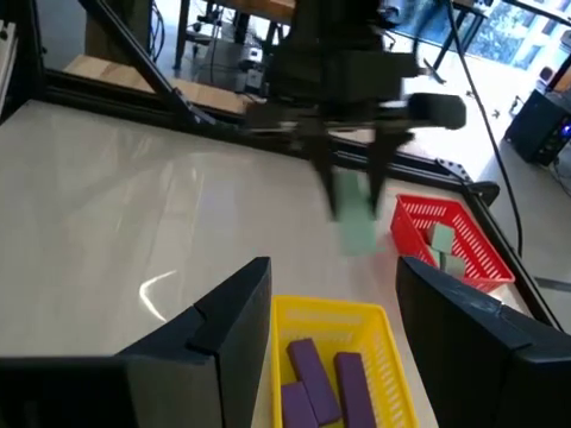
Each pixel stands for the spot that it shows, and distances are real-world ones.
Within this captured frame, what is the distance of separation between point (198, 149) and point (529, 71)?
474.4 cm

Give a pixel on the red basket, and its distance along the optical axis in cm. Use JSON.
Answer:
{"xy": [445, 243], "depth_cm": 52.4}

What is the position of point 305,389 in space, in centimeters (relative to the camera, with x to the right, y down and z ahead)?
(1.7, 14.8, 32.7)

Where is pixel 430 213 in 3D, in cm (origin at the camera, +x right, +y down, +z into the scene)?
(21.2, -0.1, 55.8)

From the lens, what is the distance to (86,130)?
21.39 inches

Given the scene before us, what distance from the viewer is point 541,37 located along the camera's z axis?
3891mm

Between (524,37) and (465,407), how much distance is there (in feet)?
16.380

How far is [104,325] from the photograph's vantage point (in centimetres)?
34.6

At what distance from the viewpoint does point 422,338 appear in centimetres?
8.9

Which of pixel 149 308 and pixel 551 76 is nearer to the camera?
pixel 149 308

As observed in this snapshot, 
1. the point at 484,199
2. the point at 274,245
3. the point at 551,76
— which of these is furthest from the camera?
the point at 551,76

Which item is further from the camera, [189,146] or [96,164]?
[189,146]

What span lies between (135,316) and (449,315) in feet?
1.102

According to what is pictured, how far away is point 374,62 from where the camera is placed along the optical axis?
9.58 inches

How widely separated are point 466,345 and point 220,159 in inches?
20.80

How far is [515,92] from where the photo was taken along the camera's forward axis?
3935mm

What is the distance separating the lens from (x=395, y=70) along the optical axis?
24.3 centimetres

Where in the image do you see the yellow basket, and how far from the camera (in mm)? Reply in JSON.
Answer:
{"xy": [327, 345], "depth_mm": 377}

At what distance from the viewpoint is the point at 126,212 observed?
17.74 inches
